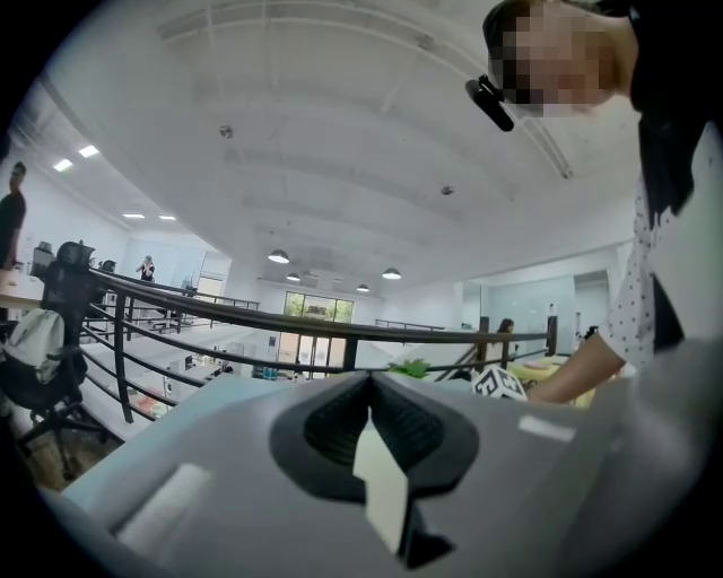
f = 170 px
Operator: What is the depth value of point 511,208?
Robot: approximately 2.65m
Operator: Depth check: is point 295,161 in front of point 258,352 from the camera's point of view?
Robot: yes
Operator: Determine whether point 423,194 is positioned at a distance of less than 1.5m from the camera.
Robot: no
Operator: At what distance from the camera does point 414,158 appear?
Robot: approximately 2.49m
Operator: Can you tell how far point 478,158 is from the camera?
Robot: approximately 2.12m
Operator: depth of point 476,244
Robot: approximately 3.55m
